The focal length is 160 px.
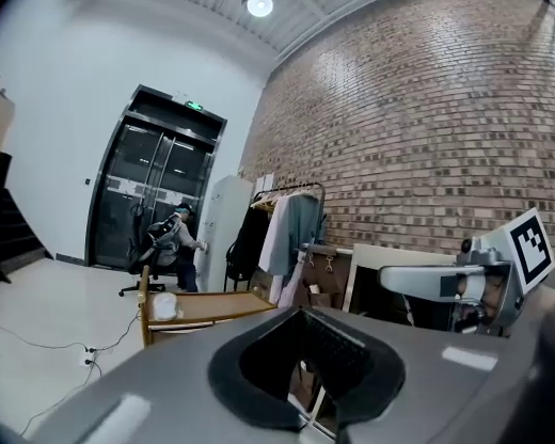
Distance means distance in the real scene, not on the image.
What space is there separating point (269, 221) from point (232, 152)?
7.114 feet

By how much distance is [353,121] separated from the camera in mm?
1259

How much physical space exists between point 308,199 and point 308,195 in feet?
0.077

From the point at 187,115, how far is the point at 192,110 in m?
0.169

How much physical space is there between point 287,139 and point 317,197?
4.305ft

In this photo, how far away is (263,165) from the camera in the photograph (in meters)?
2.467

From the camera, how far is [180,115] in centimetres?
269.1

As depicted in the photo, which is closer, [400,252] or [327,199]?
[400,252]

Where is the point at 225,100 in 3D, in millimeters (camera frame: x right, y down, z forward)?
(-1190, -2659, 3054)

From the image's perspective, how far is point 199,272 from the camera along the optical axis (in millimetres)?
2664

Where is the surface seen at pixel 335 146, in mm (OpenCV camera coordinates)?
(535, -718, 1382)

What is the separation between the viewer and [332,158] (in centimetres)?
138.9

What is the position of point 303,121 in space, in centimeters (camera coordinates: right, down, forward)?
(31.1, -130.4, 187.1)

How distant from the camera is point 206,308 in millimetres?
714

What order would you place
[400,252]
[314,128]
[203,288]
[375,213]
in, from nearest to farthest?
[400,252] → [375,213] → [314,128] → [203,288]

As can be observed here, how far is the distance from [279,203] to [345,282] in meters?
0.700

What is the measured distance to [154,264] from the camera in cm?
165.5

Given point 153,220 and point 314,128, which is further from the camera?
point 153,220

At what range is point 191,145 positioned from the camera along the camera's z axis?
9.710 ft

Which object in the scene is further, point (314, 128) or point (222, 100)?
point (222, 100)

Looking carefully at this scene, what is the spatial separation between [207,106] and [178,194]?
190.0cm

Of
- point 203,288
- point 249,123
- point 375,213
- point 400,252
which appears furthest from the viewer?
point 249,123

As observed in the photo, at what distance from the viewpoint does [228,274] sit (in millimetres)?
1743
